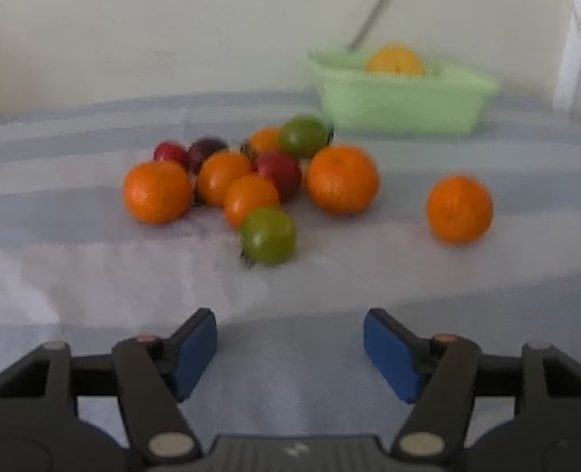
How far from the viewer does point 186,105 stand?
0.418 metres

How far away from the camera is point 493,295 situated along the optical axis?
190 millimetres

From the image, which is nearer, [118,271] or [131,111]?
[118,271]

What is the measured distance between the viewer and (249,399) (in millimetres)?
144

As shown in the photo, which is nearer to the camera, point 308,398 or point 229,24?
point 308,398

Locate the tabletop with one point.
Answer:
(1, 273)

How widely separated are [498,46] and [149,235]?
0.557 metres

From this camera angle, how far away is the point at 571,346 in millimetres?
161

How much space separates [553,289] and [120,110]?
0.417 metres

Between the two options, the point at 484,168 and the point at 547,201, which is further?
the point at 484,168

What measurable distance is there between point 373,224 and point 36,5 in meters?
0.438

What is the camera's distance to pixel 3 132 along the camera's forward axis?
0.352 m

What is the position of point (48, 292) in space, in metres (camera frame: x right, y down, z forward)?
(-0.115, 0.028, 0.177)

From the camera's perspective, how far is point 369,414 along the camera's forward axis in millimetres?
140

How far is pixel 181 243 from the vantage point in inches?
8.41

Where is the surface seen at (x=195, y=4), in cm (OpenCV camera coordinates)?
(-10.7, -25.8, 41.6)

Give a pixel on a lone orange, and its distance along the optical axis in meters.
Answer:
[459, 209], 0.205 meters

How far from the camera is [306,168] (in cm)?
25.8

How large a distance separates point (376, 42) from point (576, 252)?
14.83 inches

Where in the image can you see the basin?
(399, 105)
